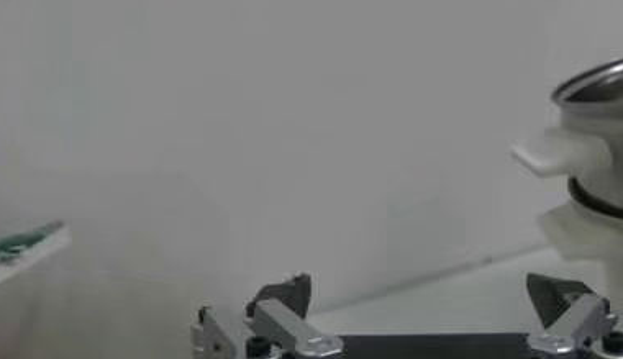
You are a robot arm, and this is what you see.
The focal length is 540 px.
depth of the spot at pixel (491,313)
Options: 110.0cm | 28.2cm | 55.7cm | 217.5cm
55.7cm

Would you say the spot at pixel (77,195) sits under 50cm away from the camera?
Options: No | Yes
No

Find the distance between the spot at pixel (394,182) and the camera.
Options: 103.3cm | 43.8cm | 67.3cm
67.3cm

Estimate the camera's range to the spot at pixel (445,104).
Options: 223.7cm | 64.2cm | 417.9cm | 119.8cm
64.2cm

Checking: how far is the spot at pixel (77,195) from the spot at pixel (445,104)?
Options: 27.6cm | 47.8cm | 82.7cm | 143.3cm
47.8cm

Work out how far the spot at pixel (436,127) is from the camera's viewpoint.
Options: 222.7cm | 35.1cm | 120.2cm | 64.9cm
64.9cm

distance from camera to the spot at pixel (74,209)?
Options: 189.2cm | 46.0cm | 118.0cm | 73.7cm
73.7cm

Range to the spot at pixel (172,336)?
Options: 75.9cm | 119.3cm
75.9cm

